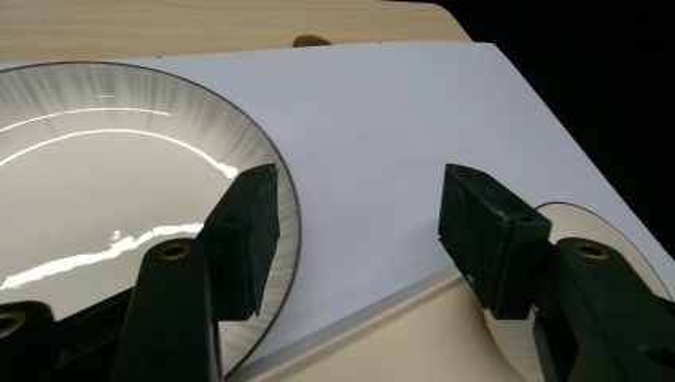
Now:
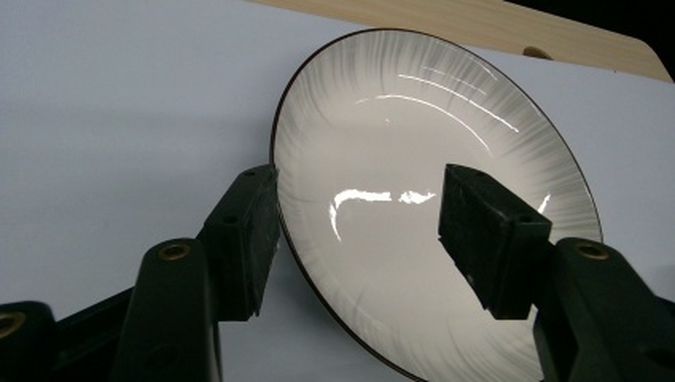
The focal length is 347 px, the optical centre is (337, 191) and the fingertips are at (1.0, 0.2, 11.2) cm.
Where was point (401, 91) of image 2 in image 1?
[84, 126]
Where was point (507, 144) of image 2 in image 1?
[223, 147]
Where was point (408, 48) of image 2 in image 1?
[66, 81]
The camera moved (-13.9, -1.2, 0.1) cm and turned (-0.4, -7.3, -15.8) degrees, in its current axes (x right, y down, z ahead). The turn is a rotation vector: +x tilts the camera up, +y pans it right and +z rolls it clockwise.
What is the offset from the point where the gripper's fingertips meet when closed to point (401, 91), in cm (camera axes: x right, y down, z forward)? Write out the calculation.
In image 1: (84, 126)
Lens distortion: small
Corrected for the turn = (84, 126) rotated by (0.4, 7.3, 15.8) degrees = (170, 73)
Disparity in x = 170 - 401 = -231 px
Pixels from centre = 170 - 337 = -167 px
Depth = (focal length * move right - pixels from centre * move ahead) / disparity = (347 * (-13.9) - (-167) * 0.1) / (-231) = (-4823.3 - (-16.7)) / (-231) = -4806.6 / (-231) = 20.8 cm
Right of the camera = (x - centre x) * depth / focal length = (401 - 337) * 20.8 / 347 = 3.8 cm
Down from the camera = (y - centre y) * depth / focal length = (91 - 191) * 20.8 / 347 = -6.0 cm
From the fingertips = (right, down, depth) - fingertips = (3.8, -6.0, 20.8) - (1.0, 0.2, 11.2) = (2.8, -6.2, 9.6) cm
Between the fingers? no
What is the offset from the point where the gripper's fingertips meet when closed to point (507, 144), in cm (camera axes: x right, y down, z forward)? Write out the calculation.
In image 1: (223, 147)
Lens distortion: small
Corrected for the turn = (223, 147) rotated by (0.4, 7.3, 15.8) degrees = (286, 123)
Disparity in x = 286 - 507 = -221 px
Pixels from centre = 286 - 337 = -51 px
Depth = (focal length * move right - pixels from centre * move ahead) / disparity = (347 * (-13.9) - (-51) * 0.1) / (-221) = (-4823.3 - (-5.1)) / (-221) = -4818.2 / (-221) = 21.8 cm
Right of the camera = (x - centre x) * depth / focal length = (507 - 337) * 21.8 / 347 = 10.7 cm
Down from the camera = (y - centre y) * depth / focal length = (144 - 191) * 21.8 / 347 = -3.0 cm
From the fingertips = (right, down, depth) - fingertips = (10.7, -3.0, 21.8) - (1.0, 0.2, 11.2) = (9.7, -3.2, 10.6) cm
Between the fingers? no
